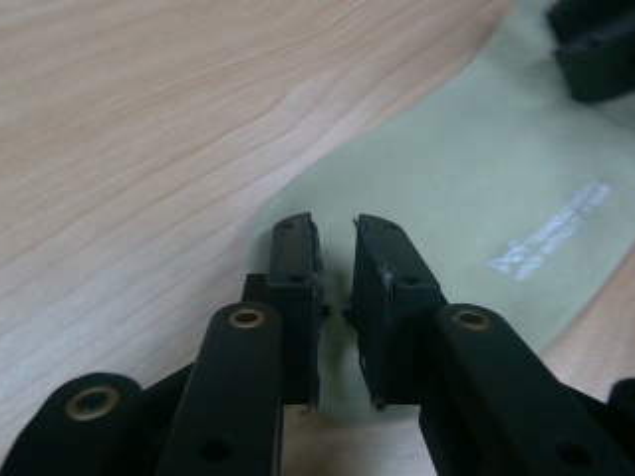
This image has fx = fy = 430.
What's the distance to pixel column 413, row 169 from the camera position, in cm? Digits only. 12.2
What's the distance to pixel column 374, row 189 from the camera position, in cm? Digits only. 11.6
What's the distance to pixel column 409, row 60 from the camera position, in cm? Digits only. 15.9
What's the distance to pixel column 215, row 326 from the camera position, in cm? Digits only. 6.7
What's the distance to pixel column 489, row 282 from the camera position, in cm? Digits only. 10.5
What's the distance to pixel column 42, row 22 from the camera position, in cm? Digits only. 14.3
